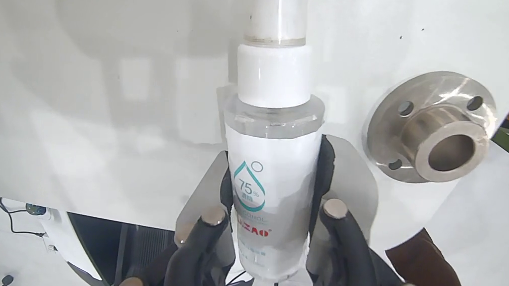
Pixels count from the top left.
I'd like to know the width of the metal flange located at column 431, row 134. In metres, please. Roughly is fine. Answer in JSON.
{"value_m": 0.06}

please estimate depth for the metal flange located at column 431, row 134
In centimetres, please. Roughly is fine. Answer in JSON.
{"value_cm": 9}

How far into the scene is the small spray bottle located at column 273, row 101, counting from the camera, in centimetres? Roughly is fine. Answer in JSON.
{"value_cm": 9}

